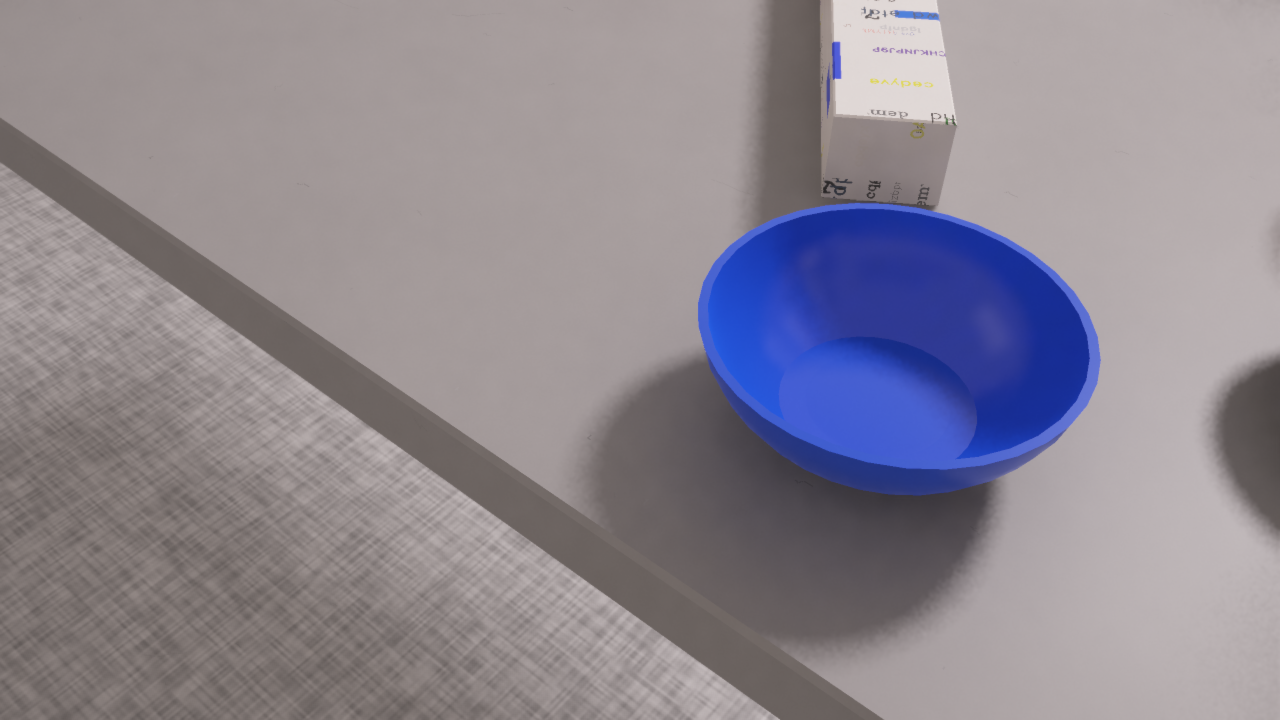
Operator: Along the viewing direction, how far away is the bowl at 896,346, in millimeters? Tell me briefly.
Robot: I'd say 383mm.
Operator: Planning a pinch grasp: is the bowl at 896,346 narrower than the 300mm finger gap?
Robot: Yes
